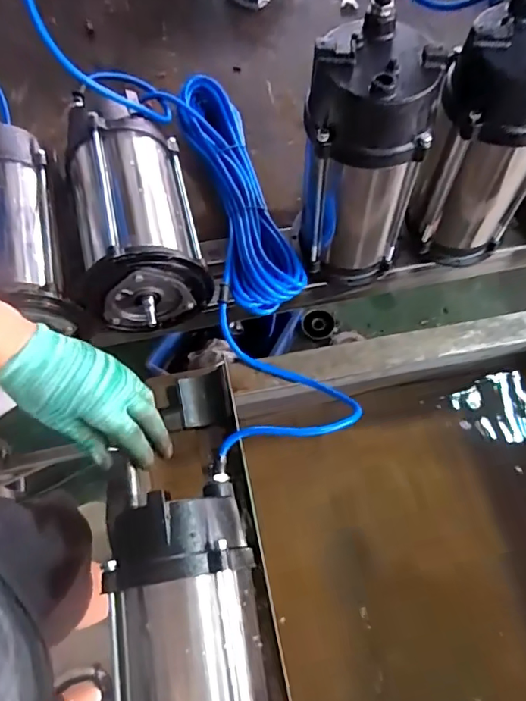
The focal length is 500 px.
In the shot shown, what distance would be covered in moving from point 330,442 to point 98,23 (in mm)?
754

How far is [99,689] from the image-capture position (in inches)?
40.02

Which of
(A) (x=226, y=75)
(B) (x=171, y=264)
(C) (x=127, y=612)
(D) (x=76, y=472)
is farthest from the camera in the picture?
(D) (x=76, y=472)

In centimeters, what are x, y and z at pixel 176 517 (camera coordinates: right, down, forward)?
(-7.1, 13.9, 41.3)

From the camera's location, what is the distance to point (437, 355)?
610 mm

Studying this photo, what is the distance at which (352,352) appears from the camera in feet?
1.98

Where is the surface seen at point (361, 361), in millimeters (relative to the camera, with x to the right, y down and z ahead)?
(120, 14, 602)

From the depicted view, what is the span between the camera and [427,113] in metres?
0.45

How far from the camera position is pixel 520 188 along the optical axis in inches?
22.55

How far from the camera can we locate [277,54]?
819 millimetres

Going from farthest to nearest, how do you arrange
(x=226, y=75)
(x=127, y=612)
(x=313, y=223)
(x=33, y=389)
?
(x=226, y=75) → (x=313, y=223) → (x=33, y=389) → (x=127, y=612)

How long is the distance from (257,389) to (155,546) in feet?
0.76

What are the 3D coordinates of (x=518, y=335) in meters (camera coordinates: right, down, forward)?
(0.321, -0.019, 0.614)

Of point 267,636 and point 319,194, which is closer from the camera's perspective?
point 267,636

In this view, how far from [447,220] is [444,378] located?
21.0 cm

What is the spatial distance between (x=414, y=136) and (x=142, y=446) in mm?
383

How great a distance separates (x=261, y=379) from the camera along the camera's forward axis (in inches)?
23.20

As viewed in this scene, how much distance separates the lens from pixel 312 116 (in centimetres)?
48.2

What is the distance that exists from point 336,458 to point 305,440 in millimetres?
53

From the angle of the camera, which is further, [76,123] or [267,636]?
[76,123]

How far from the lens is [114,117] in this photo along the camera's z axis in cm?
58.9

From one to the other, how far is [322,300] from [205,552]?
0.38m
